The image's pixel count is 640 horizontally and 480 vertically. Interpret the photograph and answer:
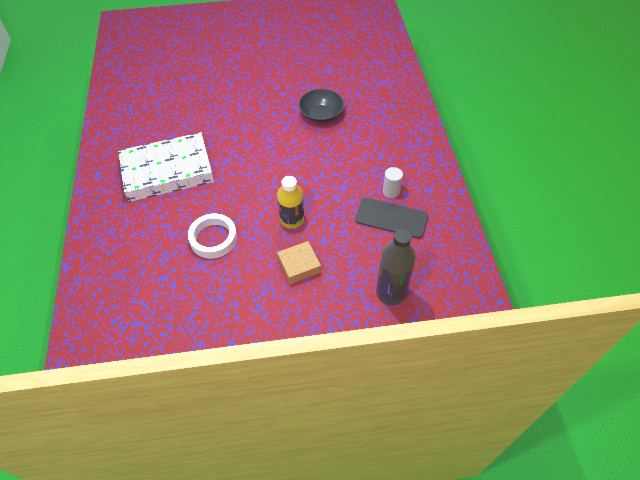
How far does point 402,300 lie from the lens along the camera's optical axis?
108.8 centimetres

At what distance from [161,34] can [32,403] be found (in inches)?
49.19

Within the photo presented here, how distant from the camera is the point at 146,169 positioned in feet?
4.127

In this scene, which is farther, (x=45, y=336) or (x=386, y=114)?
(x=45, y=336)

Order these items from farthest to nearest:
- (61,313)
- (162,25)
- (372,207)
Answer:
(162,25) > (372,207) > (61,313)

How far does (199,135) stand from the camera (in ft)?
4.331

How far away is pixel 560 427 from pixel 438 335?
1.113 meters

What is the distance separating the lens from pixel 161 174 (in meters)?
1.249

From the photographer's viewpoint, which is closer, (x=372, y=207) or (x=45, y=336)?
(x=372, y=207)

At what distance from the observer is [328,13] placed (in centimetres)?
166.4

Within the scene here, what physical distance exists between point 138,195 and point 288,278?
1.355 feet

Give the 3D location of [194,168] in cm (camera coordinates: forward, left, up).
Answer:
(125.9, 28.9, 16.5)

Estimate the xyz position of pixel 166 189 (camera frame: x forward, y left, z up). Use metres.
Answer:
(1.251, 0.352, 0.116)

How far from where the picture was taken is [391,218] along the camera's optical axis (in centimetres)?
120.4

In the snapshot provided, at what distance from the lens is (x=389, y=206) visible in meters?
1.223

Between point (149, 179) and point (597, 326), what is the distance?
95.1 cm

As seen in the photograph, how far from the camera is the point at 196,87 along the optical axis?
147.3 centimetres

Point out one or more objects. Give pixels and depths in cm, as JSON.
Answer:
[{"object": "phone", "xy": [391, 217], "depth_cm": 120.6}, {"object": "bowl", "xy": [321, 105], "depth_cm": 142.2}]
